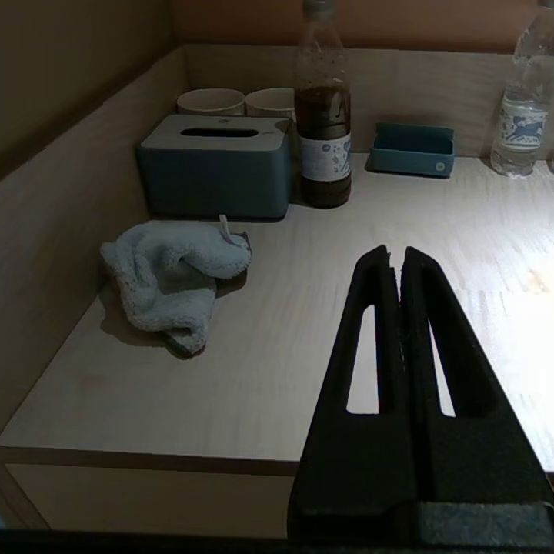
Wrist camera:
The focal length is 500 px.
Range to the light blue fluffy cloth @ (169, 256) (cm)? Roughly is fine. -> Somewhere near 44 cm.
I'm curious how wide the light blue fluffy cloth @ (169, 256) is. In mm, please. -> Around 101 mm across.
